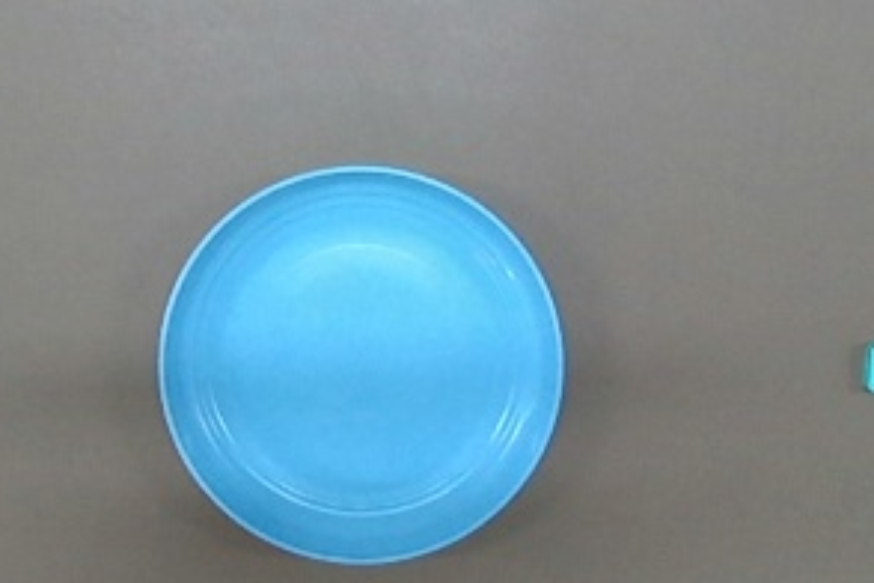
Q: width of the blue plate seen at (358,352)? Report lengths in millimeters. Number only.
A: 196
